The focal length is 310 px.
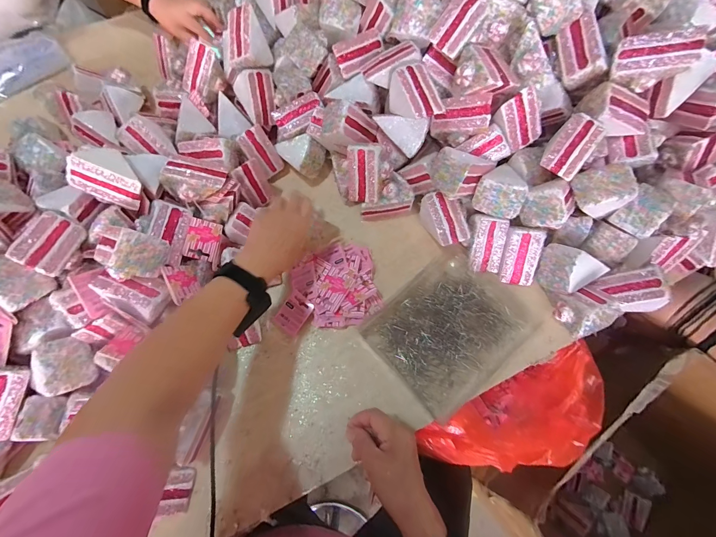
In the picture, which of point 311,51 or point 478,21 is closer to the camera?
point 478,21

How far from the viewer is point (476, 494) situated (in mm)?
1172

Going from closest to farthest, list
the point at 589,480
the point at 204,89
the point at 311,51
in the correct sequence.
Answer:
the point at 311,51
the point at 204,89
the point at 589,480

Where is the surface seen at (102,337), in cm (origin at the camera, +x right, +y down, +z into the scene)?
(-35.5, 9.6, 43.5)

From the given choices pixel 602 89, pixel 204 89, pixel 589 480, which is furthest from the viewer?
pixel 589 480

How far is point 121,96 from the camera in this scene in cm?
63.9

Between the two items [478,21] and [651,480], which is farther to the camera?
[651,480]

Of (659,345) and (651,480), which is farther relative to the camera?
(651,480)

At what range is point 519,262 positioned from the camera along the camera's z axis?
498 mm

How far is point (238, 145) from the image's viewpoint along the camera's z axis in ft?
1.811

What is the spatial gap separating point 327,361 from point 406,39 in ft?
1.737

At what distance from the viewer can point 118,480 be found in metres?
0.214

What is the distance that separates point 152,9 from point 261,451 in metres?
0.885

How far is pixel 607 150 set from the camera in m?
0.503

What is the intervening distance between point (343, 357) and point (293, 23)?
1.878 ft

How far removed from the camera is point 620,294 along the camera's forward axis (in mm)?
480

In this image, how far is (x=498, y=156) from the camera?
0.492 metres

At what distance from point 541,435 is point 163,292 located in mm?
649

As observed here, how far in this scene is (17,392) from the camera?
40.9cm

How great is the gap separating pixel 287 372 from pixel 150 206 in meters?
0.321

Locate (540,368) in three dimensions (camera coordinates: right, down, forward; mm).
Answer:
(358, 195, 612)

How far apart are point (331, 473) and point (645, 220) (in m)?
0.573

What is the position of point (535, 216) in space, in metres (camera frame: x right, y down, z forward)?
(0.265, -0.078, 0.465)
